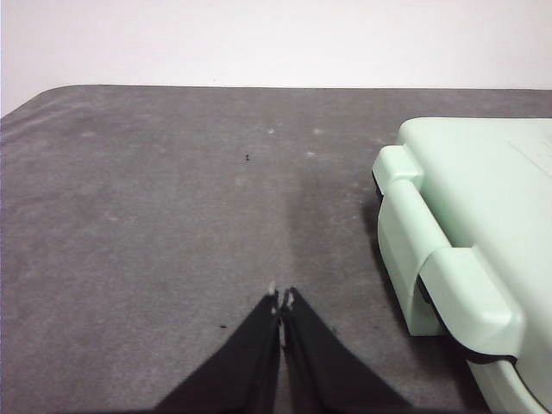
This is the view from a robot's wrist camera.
lens-to-flat mint-green lidded griddle at <483, 250> distance	19.7 centimetres
dist the surface at <147, 359> to the flat mint-green lidded griddle at <483, 250>	19.7 centimetres
the surface at <386, 390> depth (from camera)	7.1 centimetres
the surface at <190, 176> z distance from camera	41.5 centimetres
range to the surface at <485, 320>	16.8 centimetres
lens-to-surface at <147, 359> distance	23.5 centimetres
Distance (the surface at <485, 320>, the surface at <190, 176>)	31.9 centimetres
the surface at <191, 337> range from camera	24.8 centimetres
